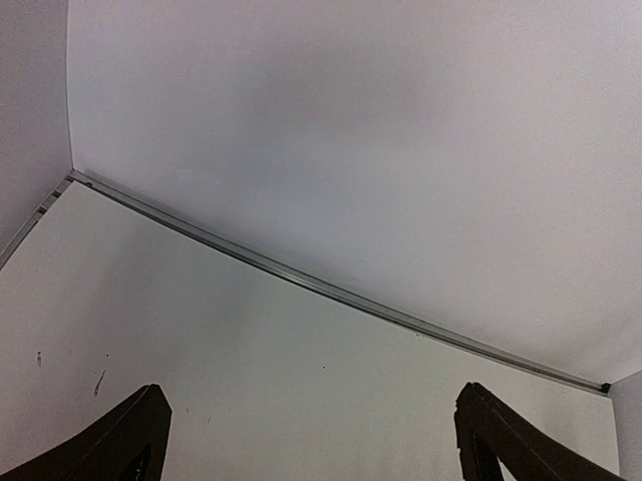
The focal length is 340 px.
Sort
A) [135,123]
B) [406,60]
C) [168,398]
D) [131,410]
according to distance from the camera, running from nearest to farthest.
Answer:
[131,410]
[406,60]
[168,398]
[135,123]

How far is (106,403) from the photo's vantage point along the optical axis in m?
0.234

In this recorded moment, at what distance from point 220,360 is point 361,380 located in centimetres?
15.4

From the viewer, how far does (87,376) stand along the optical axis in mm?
240

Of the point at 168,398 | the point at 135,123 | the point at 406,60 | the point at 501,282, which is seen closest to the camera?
the point at 406,60

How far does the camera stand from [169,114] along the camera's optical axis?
29.1 centimetres

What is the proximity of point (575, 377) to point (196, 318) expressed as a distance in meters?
0.738

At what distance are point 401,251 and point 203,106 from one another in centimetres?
25.0

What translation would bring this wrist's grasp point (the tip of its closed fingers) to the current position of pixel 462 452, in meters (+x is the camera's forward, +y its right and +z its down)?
(-0.008, 0.048, 0.015)

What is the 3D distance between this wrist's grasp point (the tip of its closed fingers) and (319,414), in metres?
0.249

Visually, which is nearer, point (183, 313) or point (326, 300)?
point (183, 313)

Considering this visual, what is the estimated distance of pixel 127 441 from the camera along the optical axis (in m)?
0.069

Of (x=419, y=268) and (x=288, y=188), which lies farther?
(x=419, y=268)

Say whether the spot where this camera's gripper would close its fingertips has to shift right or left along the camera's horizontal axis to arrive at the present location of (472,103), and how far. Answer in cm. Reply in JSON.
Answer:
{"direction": "right", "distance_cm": 12.6}

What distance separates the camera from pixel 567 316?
0.398 meters

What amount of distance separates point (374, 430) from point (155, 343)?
239 mm

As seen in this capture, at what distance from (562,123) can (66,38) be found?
459 millimetres

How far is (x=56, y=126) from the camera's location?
29.4 centimetres

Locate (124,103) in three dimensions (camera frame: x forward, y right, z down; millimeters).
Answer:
(288, -185, -131)

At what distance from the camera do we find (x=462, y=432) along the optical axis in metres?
0.086

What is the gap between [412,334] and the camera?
0.416 metres

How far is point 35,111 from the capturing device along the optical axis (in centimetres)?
24.8

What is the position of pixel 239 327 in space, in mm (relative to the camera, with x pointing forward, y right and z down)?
(332, -73, 93)

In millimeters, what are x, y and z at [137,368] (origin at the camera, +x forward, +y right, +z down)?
(265, -157, 120)

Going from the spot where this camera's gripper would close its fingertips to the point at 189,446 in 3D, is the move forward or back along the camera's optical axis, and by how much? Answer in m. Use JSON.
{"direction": "forward", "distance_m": 0.150}

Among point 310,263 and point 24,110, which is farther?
point 310,263

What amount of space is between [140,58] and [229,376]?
303mm
